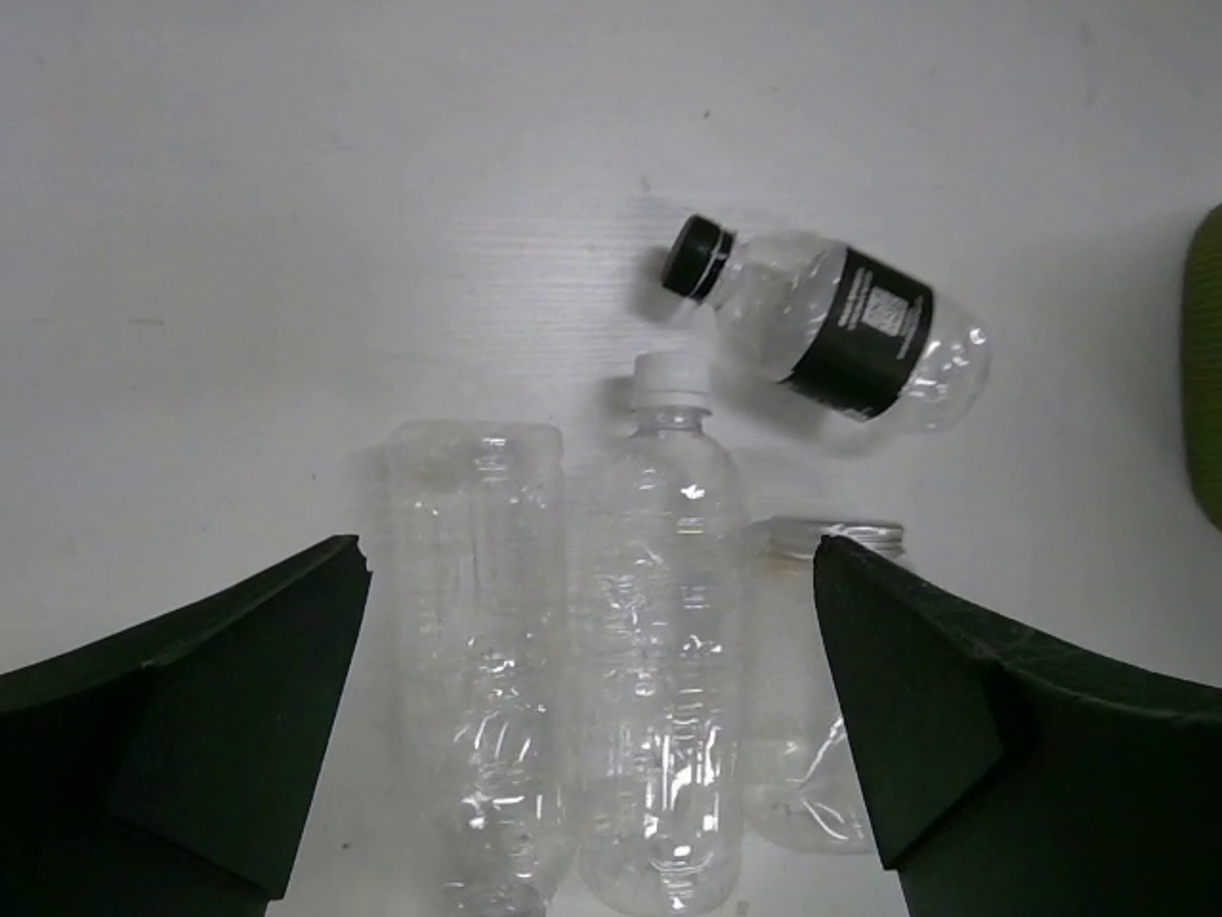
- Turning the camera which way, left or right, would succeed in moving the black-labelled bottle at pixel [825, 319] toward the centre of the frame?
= right
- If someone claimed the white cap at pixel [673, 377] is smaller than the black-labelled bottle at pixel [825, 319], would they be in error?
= no
